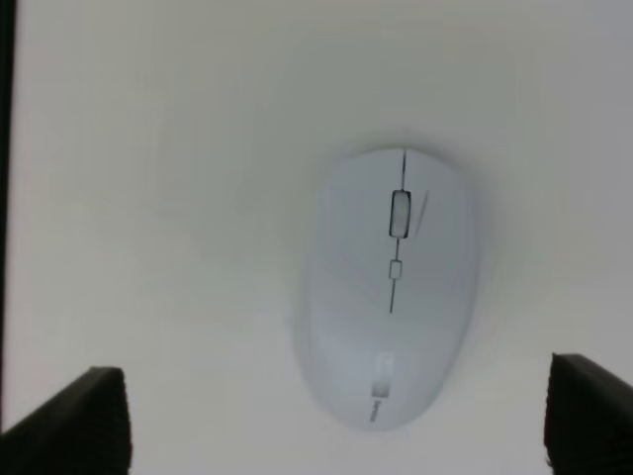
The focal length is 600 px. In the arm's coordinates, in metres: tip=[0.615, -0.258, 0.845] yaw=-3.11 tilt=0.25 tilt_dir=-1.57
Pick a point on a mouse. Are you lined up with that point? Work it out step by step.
Mouse: at (390, 285)
Spot straight below the gripper: (314, 277)
Offset right in the picture ≈ 0.028 m
Offset up in the picture ≈ -0.002 m
Picture right, in the arm's axes = (cos(yaw), sin(yaw)) = (cos(-3.11), sin(-3.11)) = (-1.000, -0.032)
Picture up, in the arm's axes = (-sin(yaw), cos(yaw)) = (0.032, -1.000)
Move = offset right · picture right + offset up · picture up = 0.028 · (-1.000, -0.032) + (-0.002) · (0.032, -1.000) = (-0.028, 0.001) m
Target = tip + move = (0.615, -0.258) + (-0.028, 0.001) = (0.587, -0.257) m
Length of the move = √((-0.028)² + 0.001²) = 0.028 m
Lined up (within 0.02 m)? 0.028 ≥ 0.02, so no
